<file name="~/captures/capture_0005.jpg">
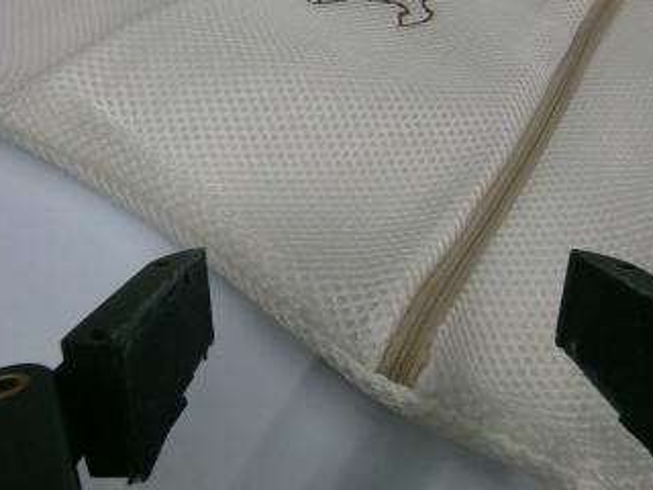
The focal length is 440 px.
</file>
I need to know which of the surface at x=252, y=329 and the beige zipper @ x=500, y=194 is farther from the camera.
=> the beige zipper @ x=500, y=194
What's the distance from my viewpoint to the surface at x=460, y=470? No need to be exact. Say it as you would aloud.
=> eleven centimetres
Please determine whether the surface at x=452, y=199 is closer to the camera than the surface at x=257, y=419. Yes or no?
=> no
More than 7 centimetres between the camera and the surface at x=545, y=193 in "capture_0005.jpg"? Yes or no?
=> yes
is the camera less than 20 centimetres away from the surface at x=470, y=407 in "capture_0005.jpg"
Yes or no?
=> yes
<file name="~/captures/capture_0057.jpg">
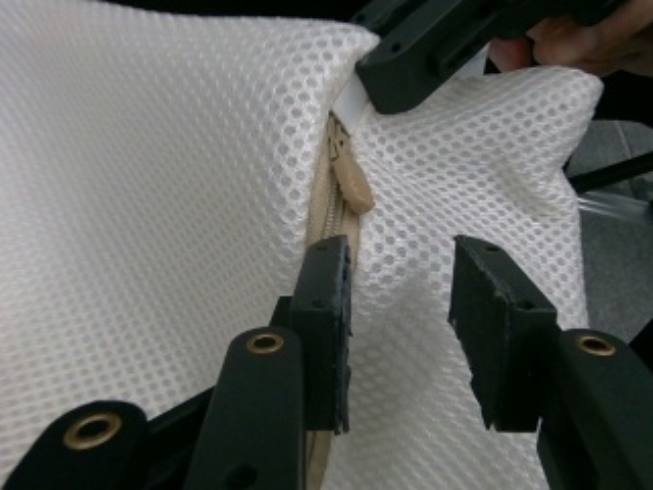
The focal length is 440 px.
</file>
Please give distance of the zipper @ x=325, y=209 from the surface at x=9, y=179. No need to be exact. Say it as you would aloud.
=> fourteen centimetres
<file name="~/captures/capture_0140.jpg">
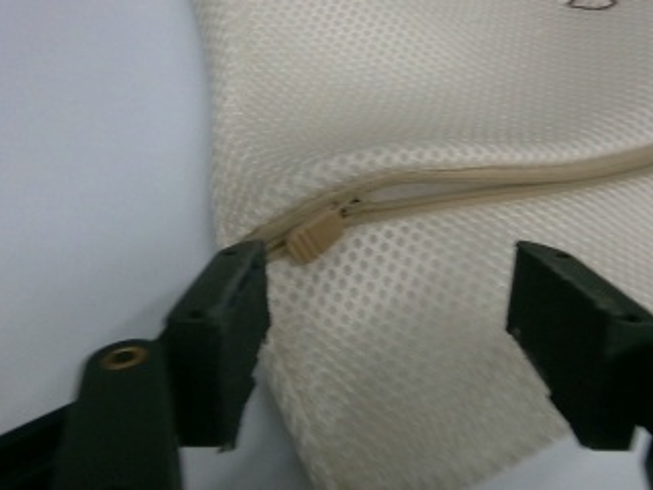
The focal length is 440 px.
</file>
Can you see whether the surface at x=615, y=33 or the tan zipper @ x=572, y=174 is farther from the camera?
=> the surface at x=615, y=33
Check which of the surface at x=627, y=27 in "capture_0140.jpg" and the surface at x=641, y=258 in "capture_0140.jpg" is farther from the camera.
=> the surface at x=627, y=27 in "capture_0140.jpg"
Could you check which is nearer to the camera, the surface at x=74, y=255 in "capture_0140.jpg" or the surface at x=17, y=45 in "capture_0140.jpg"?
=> the surface at x=74, y=255 in "capture_0140.jpg"
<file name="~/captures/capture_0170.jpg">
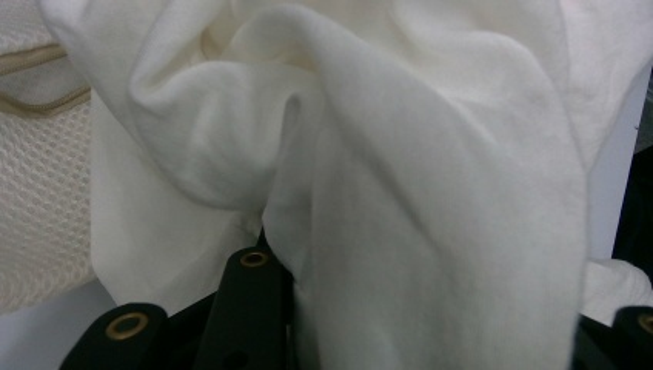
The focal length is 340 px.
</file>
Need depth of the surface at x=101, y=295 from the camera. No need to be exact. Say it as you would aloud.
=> twelve centimetres
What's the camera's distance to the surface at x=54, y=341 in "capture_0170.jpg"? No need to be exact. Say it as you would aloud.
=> thirteen centimetres
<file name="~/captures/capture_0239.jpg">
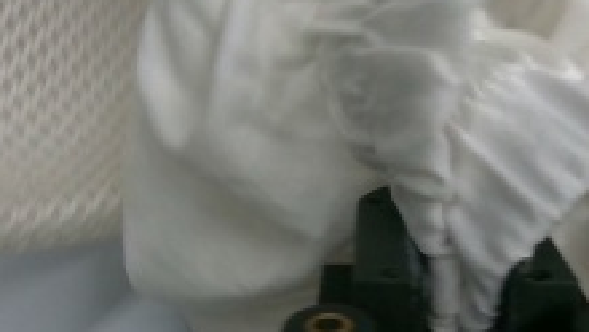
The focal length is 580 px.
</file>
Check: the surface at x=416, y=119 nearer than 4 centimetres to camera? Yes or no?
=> no
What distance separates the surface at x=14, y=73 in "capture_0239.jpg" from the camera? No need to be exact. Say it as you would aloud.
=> twelve centimetres
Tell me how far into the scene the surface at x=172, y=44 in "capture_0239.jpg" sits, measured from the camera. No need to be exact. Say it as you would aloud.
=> eleven centimetres
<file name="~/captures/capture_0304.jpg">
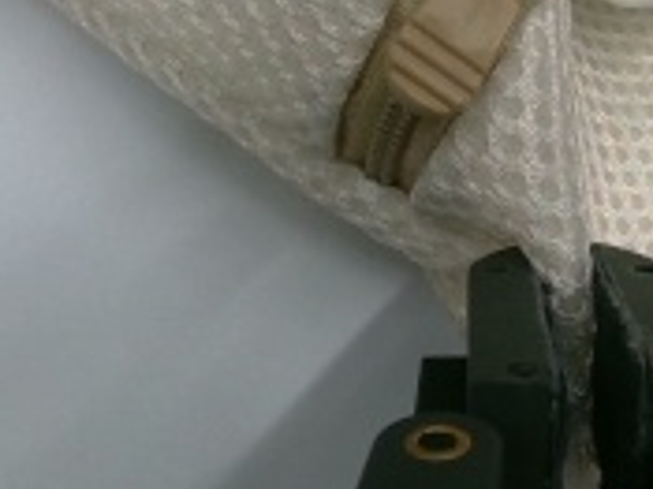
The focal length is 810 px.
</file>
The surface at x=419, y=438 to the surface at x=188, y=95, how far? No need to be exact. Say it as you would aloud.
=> seven centimetres
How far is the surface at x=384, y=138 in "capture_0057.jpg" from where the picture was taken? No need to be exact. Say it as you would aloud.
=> fourteen centimetres
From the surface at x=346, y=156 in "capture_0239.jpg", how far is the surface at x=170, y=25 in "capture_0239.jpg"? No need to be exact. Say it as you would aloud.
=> four centimetres
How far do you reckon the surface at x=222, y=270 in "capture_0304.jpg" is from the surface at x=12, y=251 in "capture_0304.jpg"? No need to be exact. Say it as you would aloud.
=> three centimetres
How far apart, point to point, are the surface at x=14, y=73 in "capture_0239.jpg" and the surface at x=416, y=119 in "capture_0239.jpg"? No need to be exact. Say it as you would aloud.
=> eight centimetres
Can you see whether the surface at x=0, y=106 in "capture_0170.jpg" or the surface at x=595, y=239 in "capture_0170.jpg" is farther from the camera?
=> the surface at x=595, y=239 in "capture_0170.jpg"
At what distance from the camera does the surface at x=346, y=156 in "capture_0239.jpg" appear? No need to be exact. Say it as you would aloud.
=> ten centimetres
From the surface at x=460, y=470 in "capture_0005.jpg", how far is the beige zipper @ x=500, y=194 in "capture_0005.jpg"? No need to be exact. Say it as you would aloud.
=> eleven centimetres
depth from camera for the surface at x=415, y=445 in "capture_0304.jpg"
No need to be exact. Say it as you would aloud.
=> seven centimetres
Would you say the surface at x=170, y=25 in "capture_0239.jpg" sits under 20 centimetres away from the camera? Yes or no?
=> yes
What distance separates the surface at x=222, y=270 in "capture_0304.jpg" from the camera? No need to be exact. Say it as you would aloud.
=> thirteen centimetres
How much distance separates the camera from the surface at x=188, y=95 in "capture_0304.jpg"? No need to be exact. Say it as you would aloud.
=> twelve centimetres
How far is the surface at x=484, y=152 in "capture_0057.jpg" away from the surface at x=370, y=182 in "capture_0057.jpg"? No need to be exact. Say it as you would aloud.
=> four centimetres
